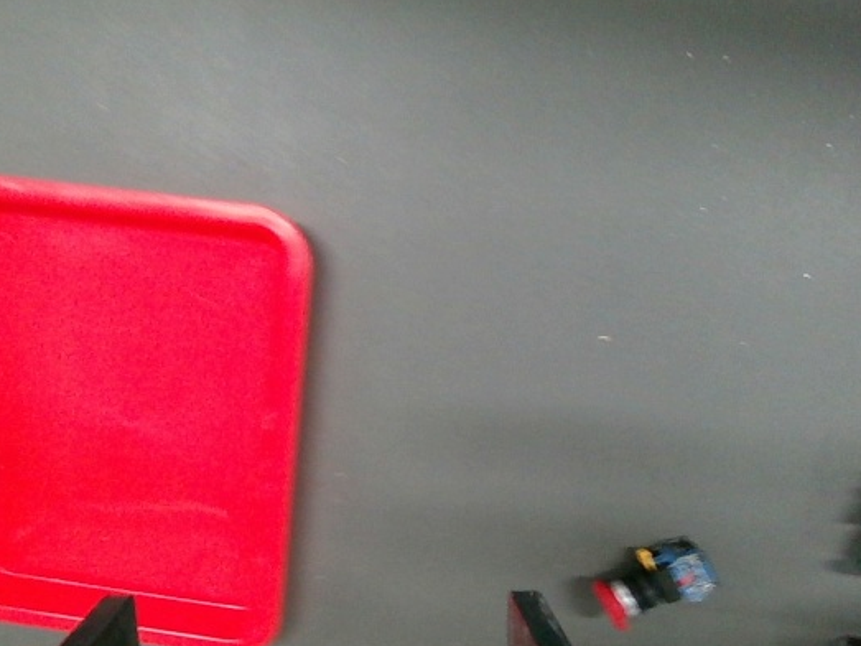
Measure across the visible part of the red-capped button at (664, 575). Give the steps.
True size ≈ 8.3 cm
Endpoints: (598, 600), (706, 560)
Size in the image = sqrt((706 - 598)^2 + (600 - 560)^2) = 115 px
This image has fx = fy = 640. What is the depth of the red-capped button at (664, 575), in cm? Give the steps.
Depth = focal length * true size / size in the image = 640 * 8.3 / 115 = 46.2 cm
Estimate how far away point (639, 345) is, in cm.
44.3
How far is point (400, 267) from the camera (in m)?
0.44
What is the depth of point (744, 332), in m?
0.44
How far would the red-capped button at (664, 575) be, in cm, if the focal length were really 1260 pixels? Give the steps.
Depth = focal length * true size / size in the image = 1260 * 8.3 / 115 = 90.9 cm
